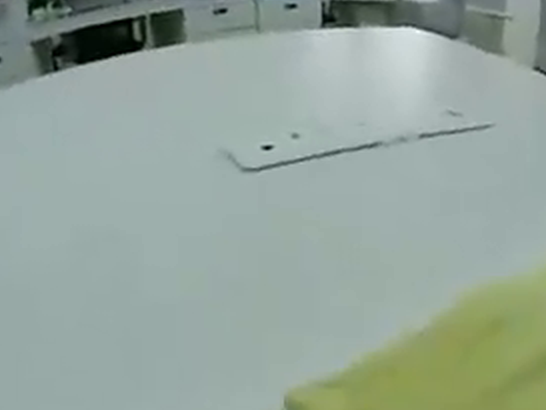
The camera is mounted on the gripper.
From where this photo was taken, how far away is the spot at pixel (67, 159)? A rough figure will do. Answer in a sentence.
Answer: Relative to the camera, the spot at pixel (67, 159) sits at a depth of 37 cm.
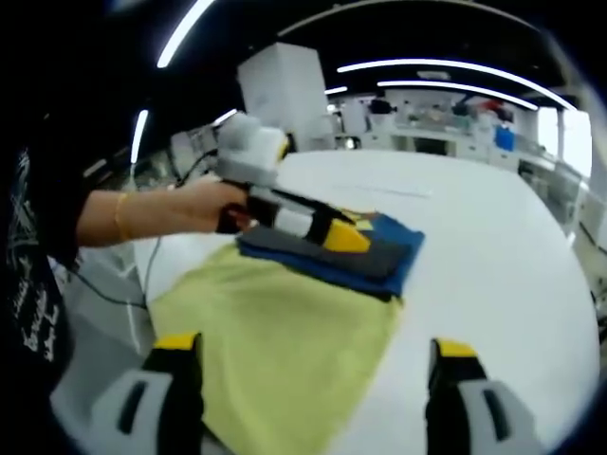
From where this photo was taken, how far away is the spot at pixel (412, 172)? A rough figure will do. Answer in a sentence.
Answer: Relative to the camera, the spot at pixel (412, 172) sits at a depth of 61 cm.
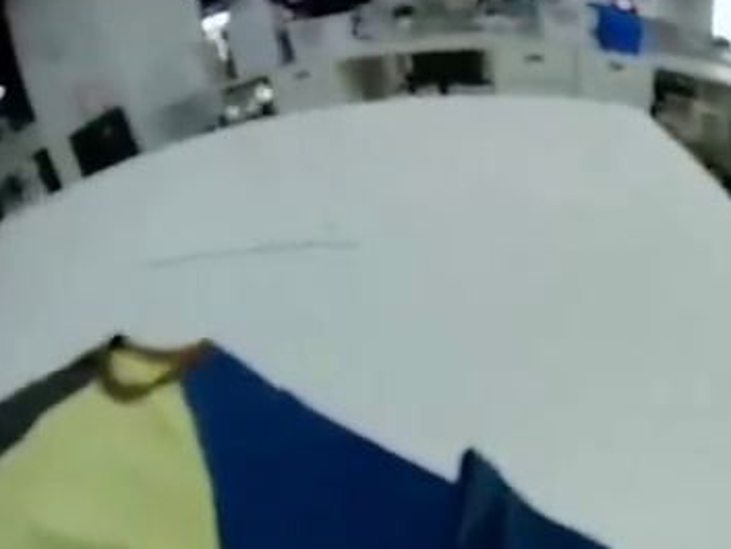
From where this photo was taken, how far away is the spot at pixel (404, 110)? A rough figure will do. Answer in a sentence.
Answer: Relative to the camera, the spot at pixel (404, 110) sits at a depth of 85 cm.
